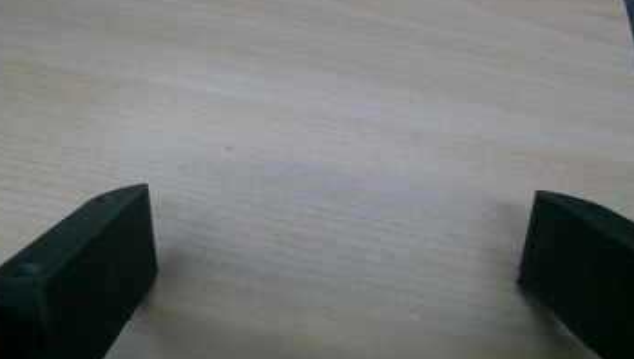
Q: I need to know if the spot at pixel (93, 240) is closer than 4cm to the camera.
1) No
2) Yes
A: 1) No
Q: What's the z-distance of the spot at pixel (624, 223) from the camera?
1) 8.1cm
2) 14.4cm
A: 1) 8.1cm
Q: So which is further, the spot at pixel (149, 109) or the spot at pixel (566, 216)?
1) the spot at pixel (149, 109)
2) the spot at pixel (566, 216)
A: 1) the spot at pixel (149, 109)
